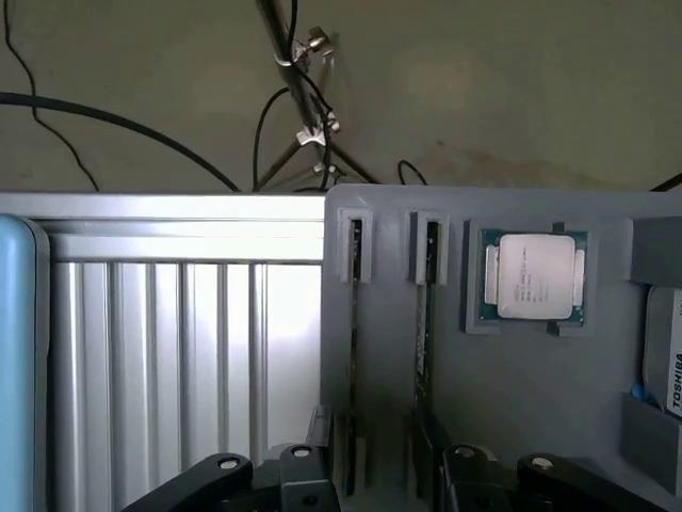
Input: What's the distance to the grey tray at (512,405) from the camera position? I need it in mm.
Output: 224 mm.
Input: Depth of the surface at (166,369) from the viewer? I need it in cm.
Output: 23.4 cm.
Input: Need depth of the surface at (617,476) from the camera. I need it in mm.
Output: 225 mm.
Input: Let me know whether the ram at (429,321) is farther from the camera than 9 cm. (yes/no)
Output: Yes.
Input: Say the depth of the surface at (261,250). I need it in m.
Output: 0.230 m.
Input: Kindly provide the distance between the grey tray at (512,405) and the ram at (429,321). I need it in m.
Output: 0.070 m.
